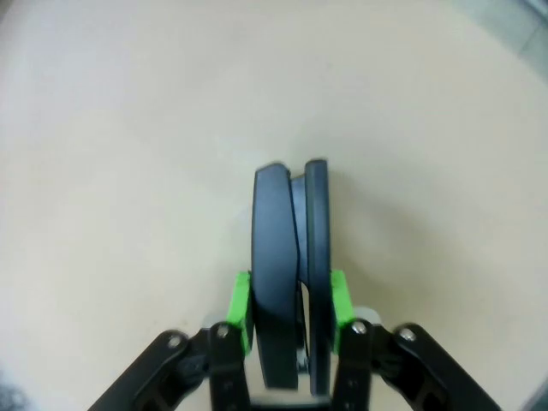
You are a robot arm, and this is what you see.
The black stapler at column 276, row 247 is how far from the camera? I need it in cm. Just the number.
Answer:
13
I'm trying to figure out if pixel column 217, row 32 or pixel column 39, row 94 is closer to the camera. Which?
Answer:
pixel column 217, row 32
Say the depth of the table at column 128, row 128. I need it in cm. Just the number.
Answer:
20
The table at column 128, row 128 is how far from the black stapler at column 276, row 247? I need it in cm. Just the number.
Answer:
15
Which is nearest the camera out of pixel column 257, row 236 and pixel column 491, row 128?
Answer:
pixel column 257, row 236
